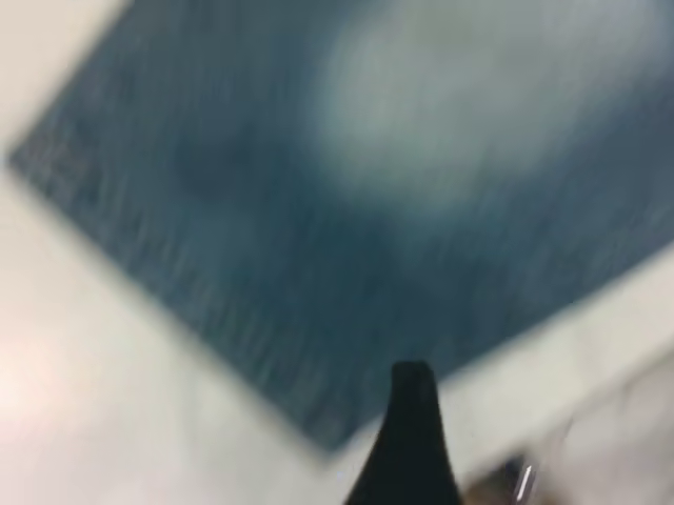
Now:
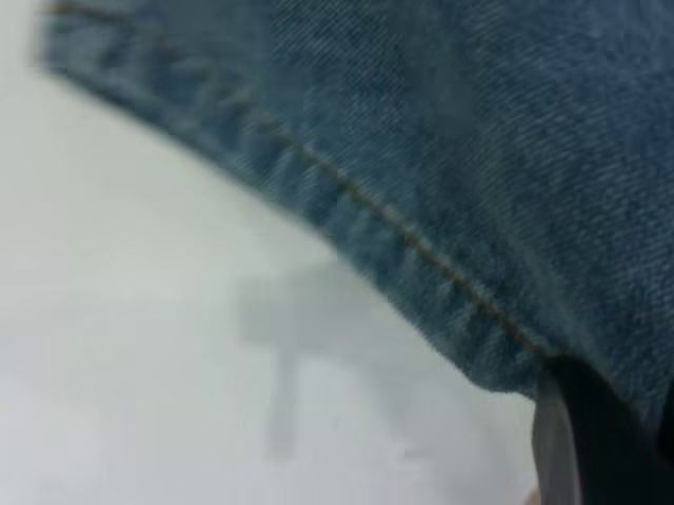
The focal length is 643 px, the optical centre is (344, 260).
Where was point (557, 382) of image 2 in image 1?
on the gripper
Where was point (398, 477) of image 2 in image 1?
out of view
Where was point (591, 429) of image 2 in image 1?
on the gripper
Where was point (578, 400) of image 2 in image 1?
on the gripper
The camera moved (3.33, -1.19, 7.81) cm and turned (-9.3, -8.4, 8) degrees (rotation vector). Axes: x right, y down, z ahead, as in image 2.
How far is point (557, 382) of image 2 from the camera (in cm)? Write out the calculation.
In image 1: it moves with the camera, so can't triangulate
Depth ≈ 11.6 cm
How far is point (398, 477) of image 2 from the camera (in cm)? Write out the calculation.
In image 1: out of view, so can't triangulate
Depth ≈ 22.5 cm
